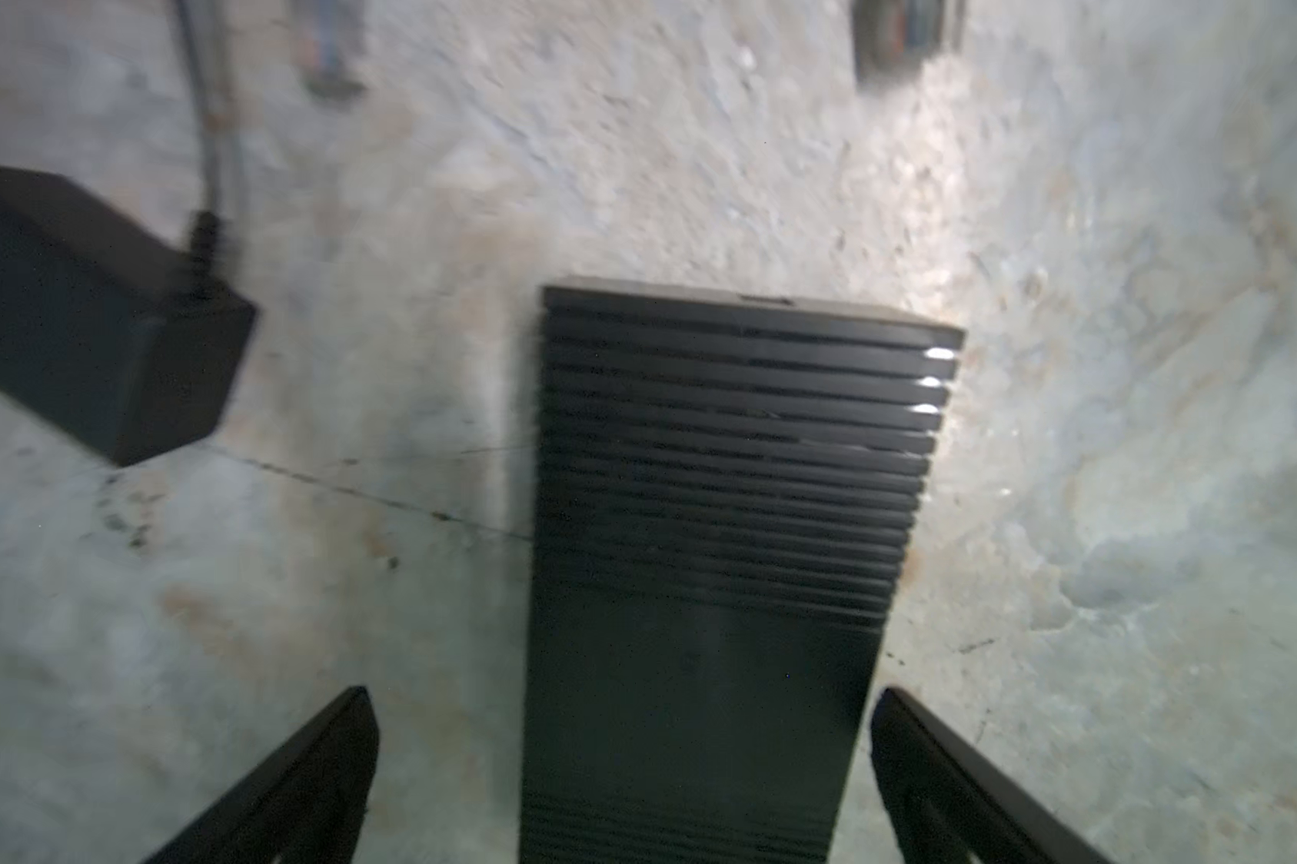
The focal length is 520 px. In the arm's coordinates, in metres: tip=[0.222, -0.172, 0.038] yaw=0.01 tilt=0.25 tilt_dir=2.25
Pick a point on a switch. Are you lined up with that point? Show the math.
Switch: at (733, 501)
Where the gripper would land: (621, 689)
Offset right in the image ~ 0.019 m
Offset up in the image ~ 0.037 m
Image right, in the arm's axes = (cos(yaw), sin(yaw)) = (cos(0.01), sin(0.01)) = (1.000, 0.010)
Image up, in the arm's axes = (-sin(yaw), cos(yaw)) = (-0.010, 1.000)
Move = offset right * image right + offset up * image up = 0.019 * (1.000, 0.010) + 0.037 * (-0.010, 1.000) = (0.019, 0.037) m
New position = tip + move = (0.222, -0.172) + (0.019, 0.037) = (0.241, -0.135) m
Length of the move = sqrt(0.019**2 + 0.037**2) = 0.042 m
Lined up (within 0.02 m)? 0.042 >= 0.02, so no
